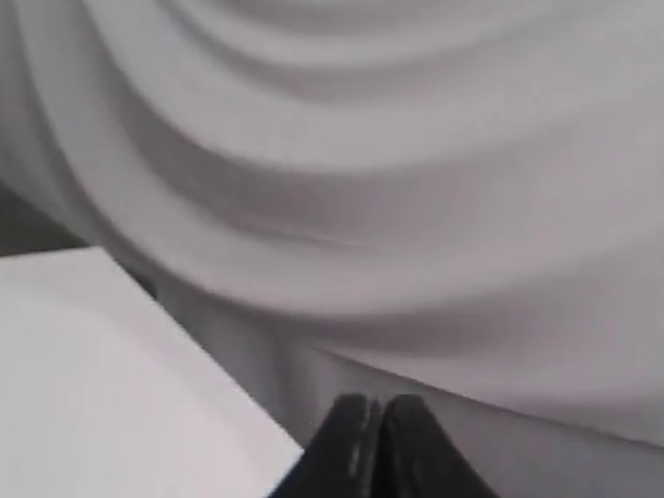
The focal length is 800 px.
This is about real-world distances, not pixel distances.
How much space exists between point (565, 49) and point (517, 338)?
0.349m

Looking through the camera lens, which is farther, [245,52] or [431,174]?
[245,52]

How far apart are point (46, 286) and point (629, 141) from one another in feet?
2.359

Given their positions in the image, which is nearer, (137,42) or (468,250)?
(468,250)

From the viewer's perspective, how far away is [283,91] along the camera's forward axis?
3.614ft

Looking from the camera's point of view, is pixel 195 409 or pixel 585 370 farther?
pixel 585 370

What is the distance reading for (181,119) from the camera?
1202 millimetres

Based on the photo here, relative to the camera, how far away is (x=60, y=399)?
844 mm

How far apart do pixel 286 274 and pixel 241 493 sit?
17.45 inches

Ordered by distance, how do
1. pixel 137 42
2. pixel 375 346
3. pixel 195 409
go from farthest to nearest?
pixel 137 42 → pixel 375 346 → pixel 195 409

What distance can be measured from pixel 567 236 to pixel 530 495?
34.2 centimetres

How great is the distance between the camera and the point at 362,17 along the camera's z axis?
99.5 centimetres

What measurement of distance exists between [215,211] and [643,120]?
64.1 cm

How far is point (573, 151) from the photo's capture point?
89.4cm

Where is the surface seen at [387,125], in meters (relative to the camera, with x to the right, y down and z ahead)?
(0.070, -0.156, 1.016)

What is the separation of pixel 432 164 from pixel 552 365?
0.949 feet

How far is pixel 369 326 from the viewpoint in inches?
43.36

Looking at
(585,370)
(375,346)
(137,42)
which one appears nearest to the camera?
(585,370)

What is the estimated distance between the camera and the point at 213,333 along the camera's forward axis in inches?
51.62

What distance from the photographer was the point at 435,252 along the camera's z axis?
1015 mm

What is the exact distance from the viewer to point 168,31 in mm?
1208

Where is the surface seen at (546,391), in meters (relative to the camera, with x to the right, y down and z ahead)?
(0.267, 0.178, 0.983)

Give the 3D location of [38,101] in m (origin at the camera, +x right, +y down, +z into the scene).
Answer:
(-0.504, -0.253, 1.419)
